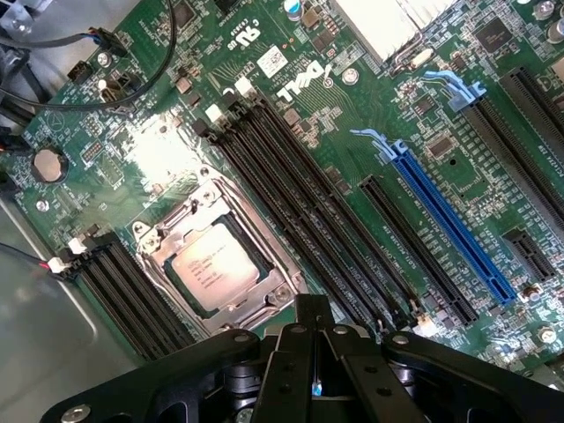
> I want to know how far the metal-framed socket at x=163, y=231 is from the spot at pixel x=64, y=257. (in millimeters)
61 mm
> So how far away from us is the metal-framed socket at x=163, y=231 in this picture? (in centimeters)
20.3 cm
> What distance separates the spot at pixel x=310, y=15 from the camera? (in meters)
0.171 m
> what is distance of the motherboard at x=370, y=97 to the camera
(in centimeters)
17.5 cm
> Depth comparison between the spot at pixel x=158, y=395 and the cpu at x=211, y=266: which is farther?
The cpu at x=211, y=266
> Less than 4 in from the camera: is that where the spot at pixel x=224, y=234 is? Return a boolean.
False
